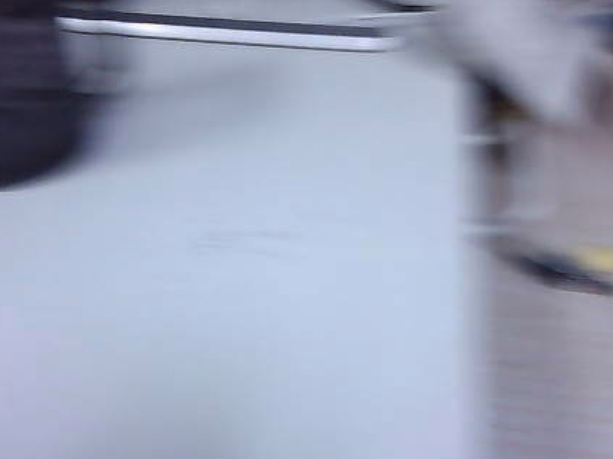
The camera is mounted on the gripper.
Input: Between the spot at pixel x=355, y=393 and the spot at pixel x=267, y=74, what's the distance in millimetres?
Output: 232 mm
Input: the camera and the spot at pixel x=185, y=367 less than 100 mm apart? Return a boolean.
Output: false
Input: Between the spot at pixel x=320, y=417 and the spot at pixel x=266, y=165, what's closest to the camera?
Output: the spot at pixel x=320, y=417
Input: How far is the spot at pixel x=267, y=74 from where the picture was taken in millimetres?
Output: 381 mm
